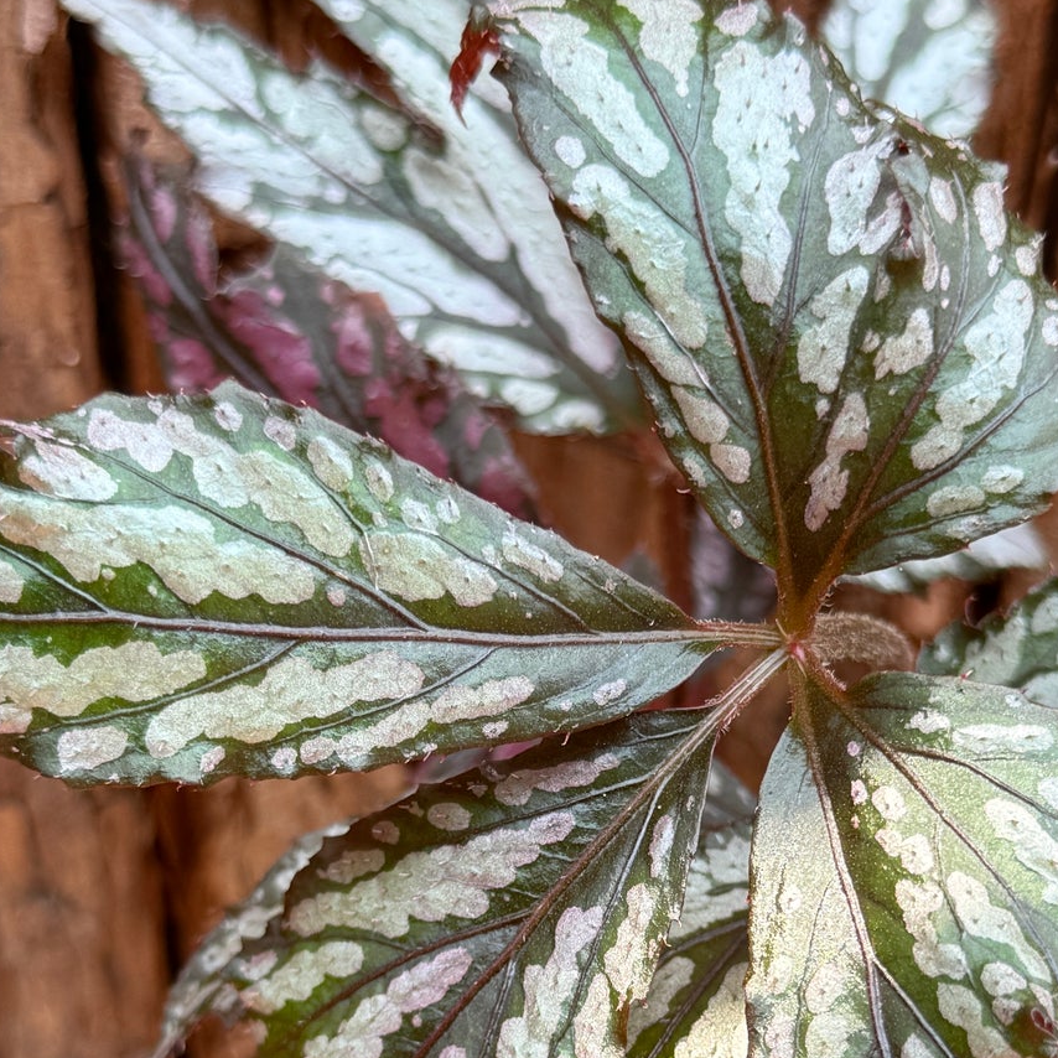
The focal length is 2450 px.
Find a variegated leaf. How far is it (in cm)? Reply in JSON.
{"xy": [179, 597], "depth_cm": 32.3}
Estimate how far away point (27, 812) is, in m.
0.489
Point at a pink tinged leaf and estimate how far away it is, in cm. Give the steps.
Pixel: (305, 345)
Endpoints: (129, 231), (529, 488)
Span in pixels = √((529 - 129)² + (488 - 231)²) = 475 px
Actual span ≈ 7.7 cm
Distance = focal length · actual span / span in pixels = 2450 · 7.7 / 475 = 39.7 cm
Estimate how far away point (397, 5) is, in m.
0.385
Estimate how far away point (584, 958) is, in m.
0.340
